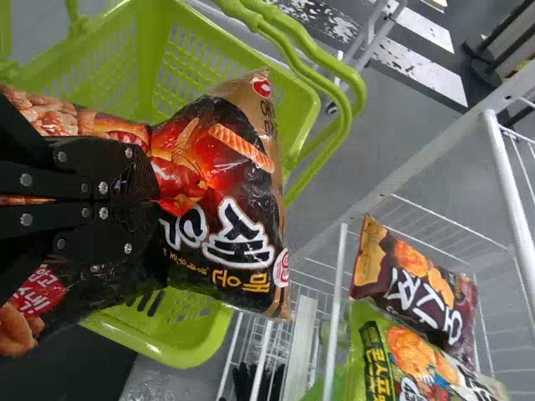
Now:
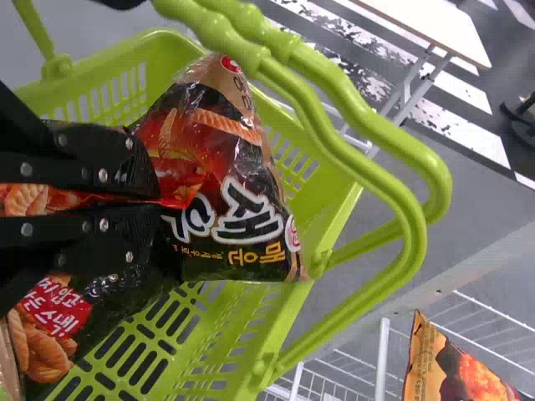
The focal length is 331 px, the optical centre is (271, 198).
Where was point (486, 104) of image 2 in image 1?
[449, 43]
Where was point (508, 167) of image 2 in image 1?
[466, 105]
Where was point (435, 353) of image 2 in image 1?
[379, 240]
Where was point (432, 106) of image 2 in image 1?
[397, 46]
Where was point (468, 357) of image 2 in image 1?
[402, 242]
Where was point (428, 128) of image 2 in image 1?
[393, 69]
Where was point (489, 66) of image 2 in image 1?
[444, 5]
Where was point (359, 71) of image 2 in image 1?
[326, 11]
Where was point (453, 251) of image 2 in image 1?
[413, 184]
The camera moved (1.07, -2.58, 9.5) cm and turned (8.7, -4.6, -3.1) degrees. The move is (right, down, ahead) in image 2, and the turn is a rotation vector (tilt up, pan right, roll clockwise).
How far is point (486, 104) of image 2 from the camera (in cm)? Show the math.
In image 1: (449, 43)
Lens distortion: small
Corrected for the turn = (449, 43) rotated by (-8.7, 4.6, 3.1) degrees = (480, 105)
Disparity in x = 480 − 486 = -6 px, too small to triangulate
Estimated depth ≈ 279.1 cm
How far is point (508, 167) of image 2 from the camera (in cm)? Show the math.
In image 1: (466, 105)
Lens distortion: small
Corrected for the turn = (466, 105) rotated by (-8.7, 4.6, 3.1) degrees = (501, 165)
Disparity in x = 501 − 508 = -7 px, too small to triangulate
Estimated depth ≈ 228.5 cm
